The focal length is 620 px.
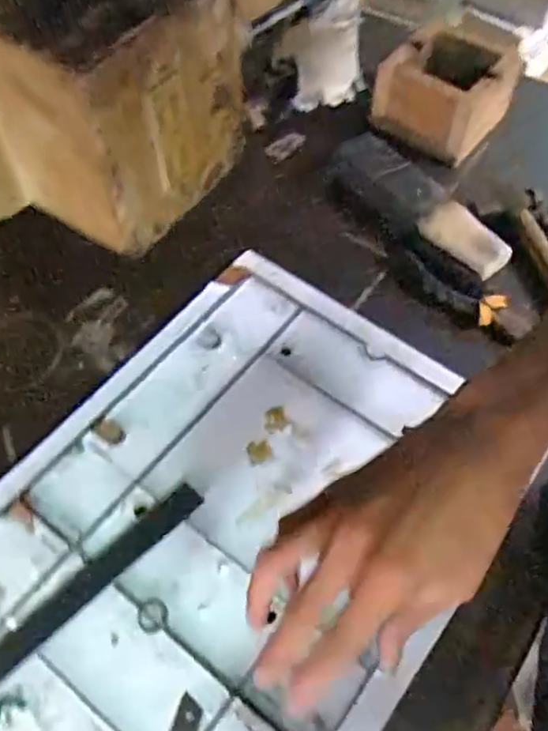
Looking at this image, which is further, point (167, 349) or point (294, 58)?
point (294, 58)

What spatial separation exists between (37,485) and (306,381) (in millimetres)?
239

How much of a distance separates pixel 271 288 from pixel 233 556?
258 mm

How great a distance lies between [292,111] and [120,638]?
1.892 ft

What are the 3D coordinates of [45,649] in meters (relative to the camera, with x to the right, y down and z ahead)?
(-0.160, 0.199, 0.425)

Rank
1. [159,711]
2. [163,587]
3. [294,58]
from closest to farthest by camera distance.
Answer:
[159,711] < [163,587] < [294,58]

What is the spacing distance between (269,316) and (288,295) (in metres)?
0.030

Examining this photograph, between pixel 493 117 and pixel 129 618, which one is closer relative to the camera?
pixel 129 618

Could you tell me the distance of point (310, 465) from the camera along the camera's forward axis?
19.64 inches

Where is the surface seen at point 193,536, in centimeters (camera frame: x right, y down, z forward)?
(-6.1, 13.1, 46.7)

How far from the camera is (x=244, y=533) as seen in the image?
0.470 metres

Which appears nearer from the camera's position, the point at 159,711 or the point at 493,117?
the point at 159,711

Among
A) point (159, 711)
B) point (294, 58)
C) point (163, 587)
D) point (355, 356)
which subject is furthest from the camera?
point (294, 58)

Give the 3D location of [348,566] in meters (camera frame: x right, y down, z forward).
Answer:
(0.034, 0.092, 0.278)

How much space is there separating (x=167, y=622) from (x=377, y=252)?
40.0 cm

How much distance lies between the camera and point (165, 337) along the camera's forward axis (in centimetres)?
56.3

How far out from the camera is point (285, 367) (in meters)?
0.549

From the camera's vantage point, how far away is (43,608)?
0.440 metres

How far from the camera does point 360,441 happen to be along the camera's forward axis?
508 millimetres

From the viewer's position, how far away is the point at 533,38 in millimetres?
1498

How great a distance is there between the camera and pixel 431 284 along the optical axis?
2.017 ft

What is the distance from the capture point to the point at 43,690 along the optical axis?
412 millimetres

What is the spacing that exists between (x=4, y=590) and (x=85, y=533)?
0.223 ft
